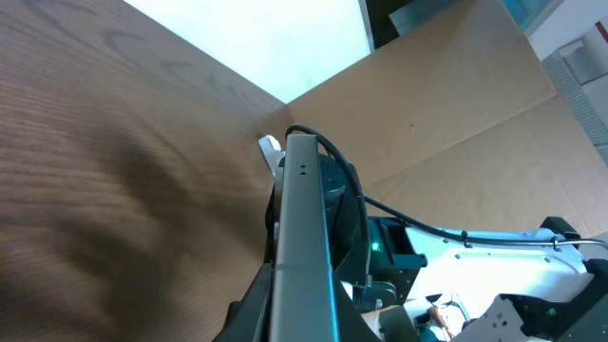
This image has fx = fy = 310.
Operator: farther from camera: point (277, 92) or point (38, 196)?
Robot: point (277, 92)
